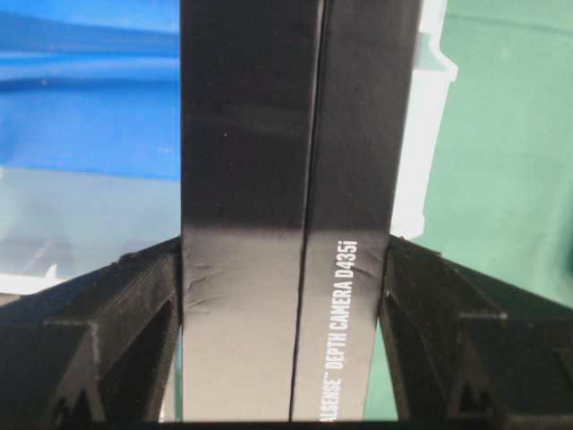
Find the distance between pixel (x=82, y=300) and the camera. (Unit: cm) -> Approx. 8.1cm.
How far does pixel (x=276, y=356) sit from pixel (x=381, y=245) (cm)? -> Approx. 3.4cm.
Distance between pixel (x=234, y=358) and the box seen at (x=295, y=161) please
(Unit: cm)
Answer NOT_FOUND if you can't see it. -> Approx. 4.6cm.
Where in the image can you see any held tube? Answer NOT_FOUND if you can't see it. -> NOT_FOUND
